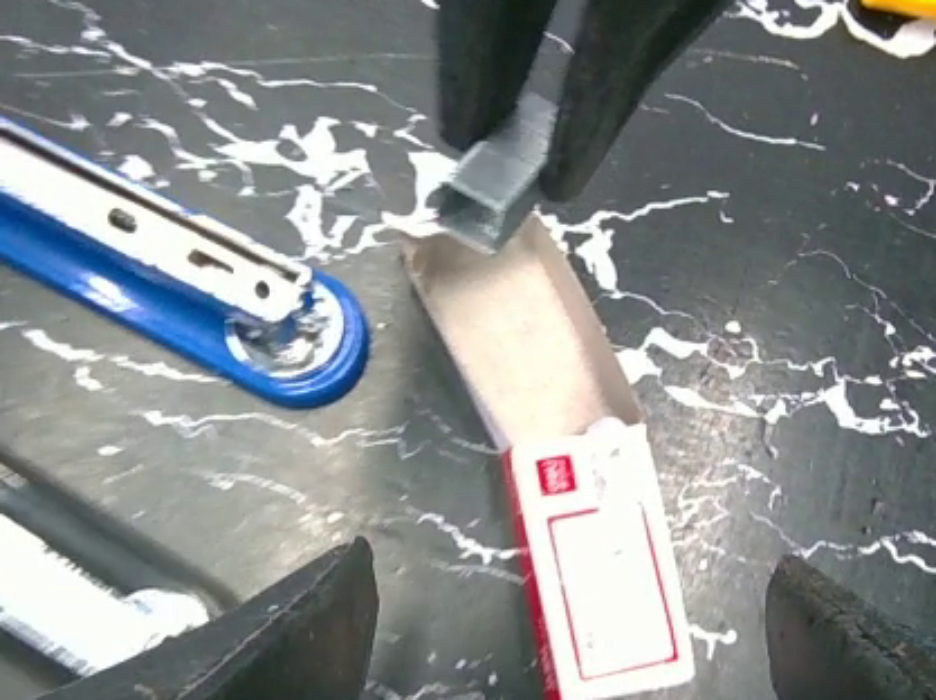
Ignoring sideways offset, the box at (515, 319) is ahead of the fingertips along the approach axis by 11.1 cm.
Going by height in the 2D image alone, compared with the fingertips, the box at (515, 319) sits higher.
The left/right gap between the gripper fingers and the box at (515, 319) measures 1.6 cm to the left.
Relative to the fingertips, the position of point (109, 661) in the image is lower.
